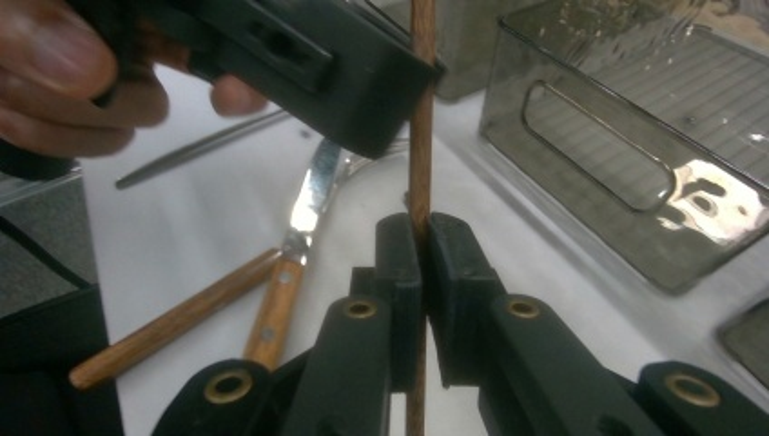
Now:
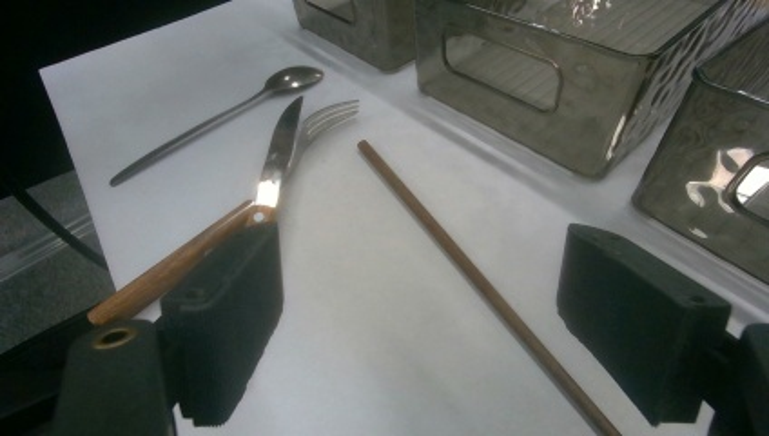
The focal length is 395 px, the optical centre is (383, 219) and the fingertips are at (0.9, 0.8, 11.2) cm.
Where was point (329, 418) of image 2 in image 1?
out of view
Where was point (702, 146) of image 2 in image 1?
out of view
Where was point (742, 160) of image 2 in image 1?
out of view
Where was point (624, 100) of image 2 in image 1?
[747, 234]
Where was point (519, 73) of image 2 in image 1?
[614, 157]
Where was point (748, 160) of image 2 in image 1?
out of view
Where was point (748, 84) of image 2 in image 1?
out of view
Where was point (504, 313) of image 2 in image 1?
out of view
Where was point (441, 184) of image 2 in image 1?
[495, 264]
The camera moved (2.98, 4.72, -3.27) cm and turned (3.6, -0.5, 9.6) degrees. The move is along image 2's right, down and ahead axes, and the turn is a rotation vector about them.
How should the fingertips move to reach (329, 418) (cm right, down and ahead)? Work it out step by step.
Same point in image 1: out of view, so can't triangulate
Depth by eye ≈ 16.1 cm
Right of the camera = (x − centre x) × depth ÷ focal length = (329 − 383) × 16.1 ÷ 395 = -2.2 cm
Down from the camera = (y − centre y) × depth ÷ focal length = (418 − 219) × 16.1 ÷ 395 = 8.1 cm
From the fingertips = (right, down, depth) − fingertips = (-2.2, 8.1, 16.1) − (0.9, 0.8, 11.2) = (-3.1, 7.3, 4.9) cm
Between the fingers? no
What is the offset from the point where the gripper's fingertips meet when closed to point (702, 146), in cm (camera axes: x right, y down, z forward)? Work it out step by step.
Same point in image 1: out of view, so can't triangulate
Depth by eye ≈ 16.2 cm
Right of the camera ≈ 13.3 cm
Down from the camera ≈ -3.0 cm
From the fingertips = (right, down, depth) − fingertips = (13.3, -3.0, 16.2) − (0.9, 0.8, 11.2) = (12.4, -3.8, 5.0) cm
Between the fingers? no
